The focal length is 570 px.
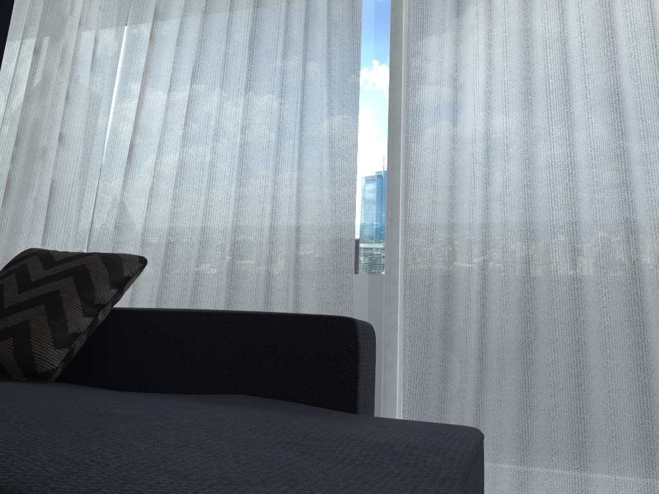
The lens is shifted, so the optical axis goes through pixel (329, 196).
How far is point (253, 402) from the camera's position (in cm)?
103

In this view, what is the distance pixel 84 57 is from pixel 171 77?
1.64 ft

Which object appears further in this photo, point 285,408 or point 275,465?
point 285,408

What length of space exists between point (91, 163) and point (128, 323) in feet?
4.02

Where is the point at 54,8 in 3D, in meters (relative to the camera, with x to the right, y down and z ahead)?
(-1.32, -0.90, 2.72)

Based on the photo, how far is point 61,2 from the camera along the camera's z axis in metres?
2.75

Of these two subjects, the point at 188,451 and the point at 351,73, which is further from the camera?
the point at 351,73

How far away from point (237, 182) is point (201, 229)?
22 centimetres

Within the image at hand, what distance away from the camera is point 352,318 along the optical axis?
1.25 meters

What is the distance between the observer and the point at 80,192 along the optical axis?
237 centimetres

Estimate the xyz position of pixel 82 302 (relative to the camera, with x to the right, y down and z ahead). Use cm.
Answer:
(-57, 25, 132)

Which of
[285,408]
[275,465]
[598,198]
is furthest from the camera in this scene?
[598,198]

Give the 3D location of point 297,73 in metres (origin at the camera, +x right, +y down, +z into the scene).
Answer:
(-0.13, -0.49, 2.27)

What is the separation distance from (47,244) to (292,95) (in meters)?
1.17

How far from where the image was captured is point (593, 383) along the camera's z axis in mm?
1600

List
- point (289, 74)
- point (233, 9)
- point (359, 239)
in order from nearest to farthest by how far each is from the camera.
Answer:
point (359, 239) < point (289, 74) < point (233, 9)

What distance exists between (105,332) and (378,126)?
4.06 ft

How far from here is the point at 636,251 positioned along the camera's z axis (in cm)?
163

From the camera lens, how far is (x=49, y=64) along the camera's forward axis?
2659 mm

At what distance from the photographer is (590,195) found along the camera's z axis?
177 cm

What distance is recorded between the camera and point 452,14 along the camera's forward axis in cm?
201

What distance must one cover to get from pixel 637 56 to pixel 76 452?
1942 millimetres

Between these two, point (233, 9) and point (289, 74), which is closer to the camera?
point (289, 74)
